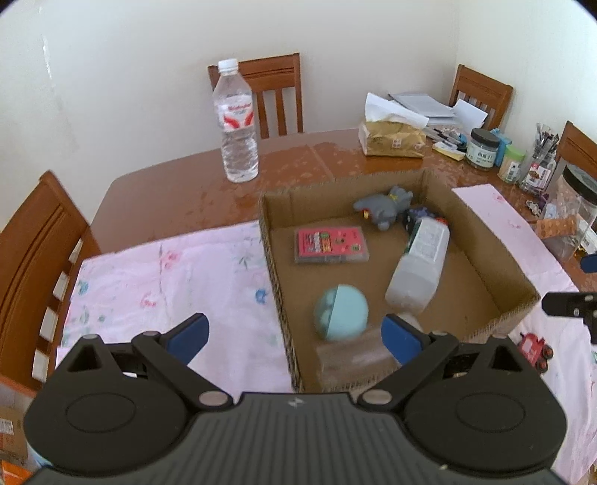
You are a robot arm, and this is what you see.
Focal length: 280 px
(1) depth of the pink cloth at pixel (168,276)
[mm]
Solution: 334 mm
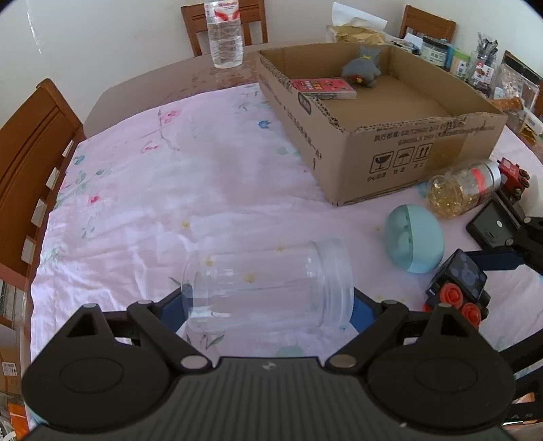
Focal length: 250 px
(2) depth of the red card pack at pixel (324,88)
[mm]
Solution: 288 mm
